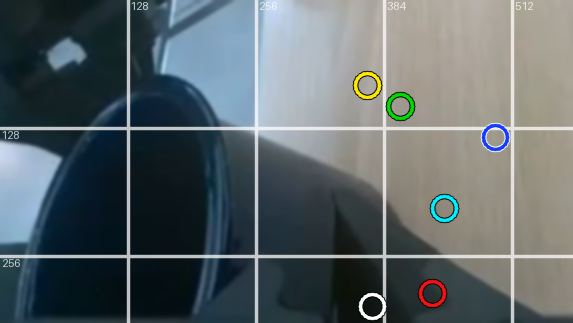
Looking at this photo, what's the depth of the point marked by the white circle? 76mm.
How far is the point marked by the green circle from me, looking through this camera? 178mm.
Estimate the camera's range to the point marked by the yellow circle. 191mm.
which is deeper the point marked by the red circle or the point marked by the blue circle The point marked by the blue circle.
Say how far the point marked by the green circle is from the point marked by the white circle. 114mm.
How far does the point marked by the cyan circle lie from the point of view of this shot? 157mm.
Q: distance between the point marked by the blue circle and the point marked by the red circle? 100mm.
